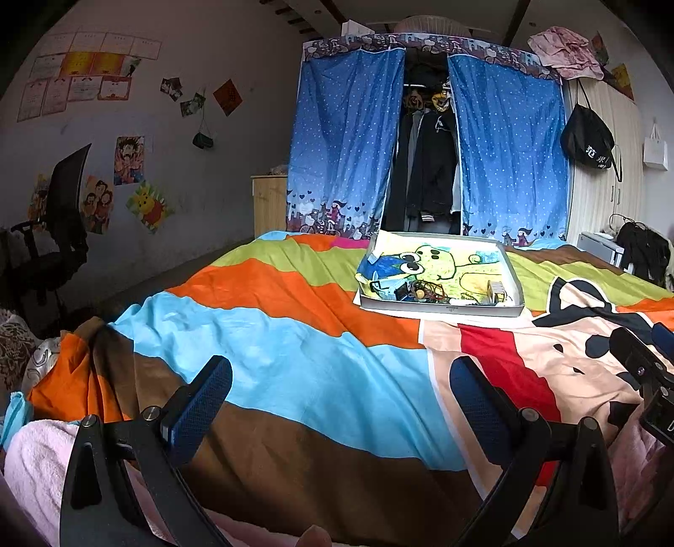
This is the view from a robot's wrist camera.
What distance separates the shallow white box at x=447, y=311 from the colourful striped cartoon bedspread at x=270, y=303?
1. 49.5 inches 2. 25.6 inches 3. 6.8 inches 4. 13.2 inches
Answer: 4
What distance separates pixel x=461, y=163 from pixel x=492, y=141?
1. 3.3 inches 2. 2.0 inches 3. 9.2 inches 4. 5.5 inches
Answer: 3
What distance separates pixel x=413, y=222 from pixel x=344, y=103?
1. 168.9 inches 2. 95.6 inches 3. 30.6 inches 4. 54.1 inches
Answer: 3
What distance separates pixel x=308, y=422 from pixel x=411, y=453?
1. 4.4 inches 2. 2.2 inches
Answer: 1
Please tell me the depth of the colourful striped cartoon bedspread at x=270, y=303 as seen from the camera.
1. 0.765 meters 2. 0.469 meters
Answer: 2
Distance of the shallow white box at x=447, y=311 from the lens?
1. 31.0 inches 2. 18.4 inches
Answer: 2
